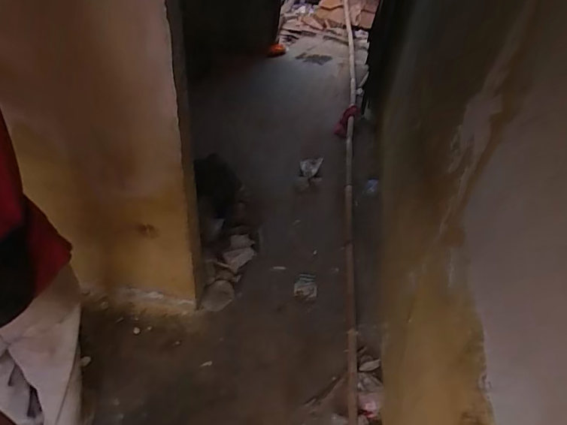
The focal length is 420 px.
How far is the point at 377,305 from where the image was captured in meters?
1.650

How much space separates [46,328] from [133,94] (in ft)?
1.685

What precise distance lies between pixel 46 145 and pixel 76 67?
0.314 metres

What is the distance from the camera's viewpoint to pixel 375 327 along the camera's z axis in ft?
5.332

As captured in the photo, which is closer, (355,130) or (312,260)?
(312,260)

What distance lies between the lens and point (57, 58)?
33.09 inches

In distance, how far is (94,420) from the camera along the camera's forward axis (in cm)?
135.2

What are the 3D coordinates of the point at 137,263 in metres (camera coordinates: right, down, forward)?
(-0.499, 0.174, 1.446)

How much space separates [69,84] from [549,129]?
92.7 centimetres

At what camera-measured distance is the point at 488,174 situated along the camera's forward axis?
2.843ft

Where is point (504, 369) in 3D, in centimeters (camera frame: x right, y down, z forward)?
(36.7, 26.1, 70.2)

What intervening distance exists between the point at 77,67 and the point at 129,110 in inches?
5.35

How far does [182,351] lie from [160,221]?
1.696 ft

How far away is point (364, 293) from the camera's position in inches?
68.11

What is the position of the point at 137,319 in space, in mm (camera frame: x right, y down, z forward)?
(-540, 395, 1558)

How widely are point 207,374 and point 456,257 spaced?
963 millimetres

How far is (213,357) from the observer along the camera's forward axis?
1511mm

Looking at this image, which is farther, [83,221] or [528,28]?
[83,221]

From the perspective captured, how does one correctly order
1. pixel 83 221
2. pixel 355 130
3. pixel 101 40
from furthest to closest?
pixel 355 130 → pixel 83 221 → pixel 101 40

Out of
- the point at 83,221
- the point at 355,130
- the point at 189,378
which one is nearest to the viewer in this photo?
the point at 83,221

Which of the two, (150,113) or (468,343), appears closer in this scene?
(468,343)

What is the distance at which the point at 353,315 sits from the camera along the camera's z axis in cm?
163.0

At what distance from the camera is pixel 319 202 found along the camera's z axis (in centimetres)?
204.5
